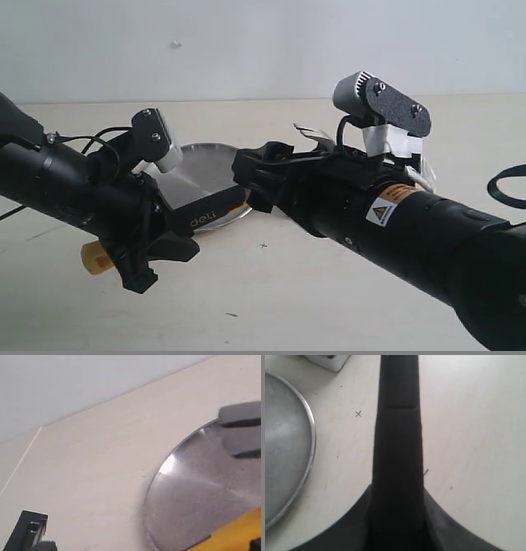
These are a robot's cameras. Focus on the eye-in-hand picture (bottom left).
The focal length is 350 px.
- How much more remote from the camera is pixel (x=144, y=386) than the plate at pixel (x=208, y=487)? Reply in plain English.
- The offset in depth of pixel (x=144, y=386) relative to the plate at pixel (x=208, y=487) is 26.4 cm.
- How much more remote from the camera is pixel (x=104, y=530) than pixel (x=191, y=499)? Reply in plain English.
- The offset in depth of pixel (x=104, y=530) relative to pixel (x=191, y=499) is 7.5 cm.
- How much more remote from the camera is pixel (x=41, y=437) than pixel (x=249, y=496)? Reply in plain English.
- The offset in depth of pixel (x=41, y=437) relative to pixel (x=249, y=496) is 47.9 cm.
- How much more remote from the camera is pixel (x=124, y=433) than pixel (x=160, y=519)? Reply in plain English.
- The offset in depth of pixel (x=124, y=433) relative to pixel (x=160, y=519) is 19.5 cm.
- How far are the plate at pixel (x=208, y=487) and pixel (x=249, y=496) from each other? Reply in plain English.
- Straight-line distance, the plate at pixel (x=208, y=487) to pixel (x=249, y=496): 5.3 cm.
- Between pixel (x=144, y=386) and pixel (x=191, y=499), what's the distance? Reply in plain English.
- The distance from pixel (x=144, y=386) to pixel (x=191, y=499) is 31.5 cm.
